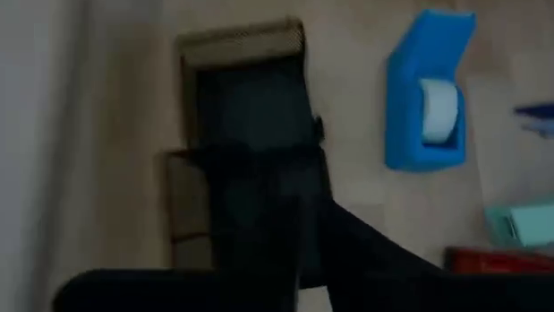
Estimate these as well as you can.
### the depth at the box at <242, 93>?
0.264m

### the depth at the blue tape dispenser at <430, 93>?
0.206m

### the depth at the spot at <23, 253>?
0.257m

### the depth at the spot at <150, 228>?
0.258m

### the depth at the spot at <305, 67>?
0.279m

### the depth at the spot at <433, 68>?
0.228m

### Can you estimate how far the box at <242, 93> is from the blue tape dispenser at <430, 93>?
0.154m

